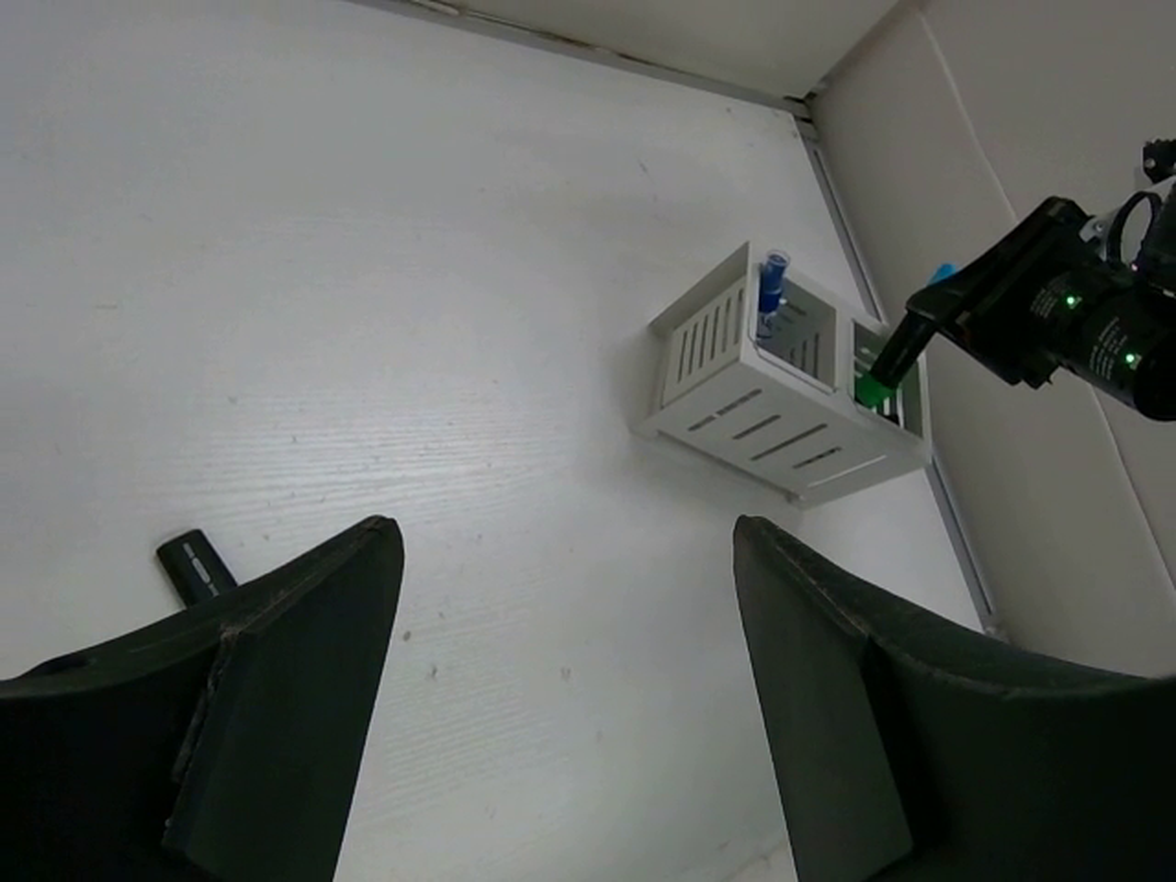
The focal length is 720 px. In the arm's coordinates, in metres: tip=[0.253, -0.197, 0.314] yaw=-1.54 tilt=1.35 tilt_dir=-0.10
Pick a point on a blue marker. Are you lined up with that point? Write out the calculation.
Blue marker: pixel (774, 267)
Going straight down, the gripper lands at: (304, 680)
Error right in the picture ≈ 0.240 m
Error up in the picture ≈ 0.268 m
Picture right, in the arm's axes = (cos(yaw), sin(yaw)) = (cos(-1.54), sin(-1.54)) = (0.031, -1.000)
Picture up, in the arm's axes = (-sin(yaw), cos(yaw)) = (1.000, 0.031)
Move = error right × picture right + error up × picture up = 0.240 × (0.031, -1.000) + 0.268 × (1.000, 0.031) = (0.275, -0.232) m
Target = tip + move = (0.253, -0.197) + (0.275, -0.232) = (0.528, -0.429) m
Distance to move = √(0.275² + (-0.232)²) = 0.360 m
Lined up (within 0.02 m)? 0.360 ≥ 0.02, so no
